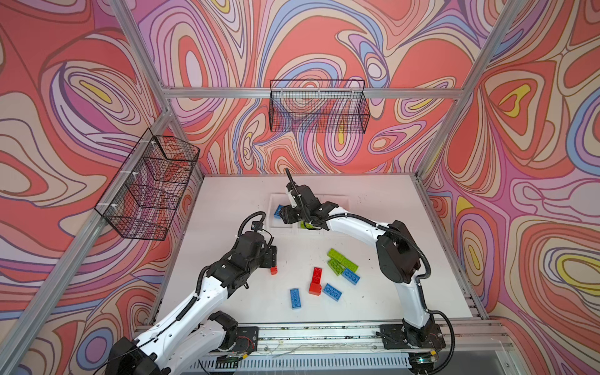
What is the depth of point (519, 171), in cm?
70.2
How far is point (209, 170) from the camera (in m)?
1.249
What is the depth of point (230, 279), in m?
0.546
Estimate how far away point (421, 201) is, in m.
1.148
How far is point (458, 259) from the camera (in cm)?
98.5
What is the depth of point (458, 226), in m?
0.982
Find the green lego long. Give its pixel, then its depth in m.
(345, 262), 0.920 m
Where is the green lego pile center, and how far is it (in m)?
(337, 268), 0.888 m
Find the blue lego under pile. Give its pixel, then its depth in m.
(349, 275), 0.871 m
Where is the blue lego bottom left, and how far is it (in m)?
(296, 298), 0.813 m
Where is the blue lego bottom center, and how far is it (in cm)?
(335, 294), 82.4 cm
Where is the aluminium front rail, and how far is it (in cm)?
(498, 346), 74.4 cm
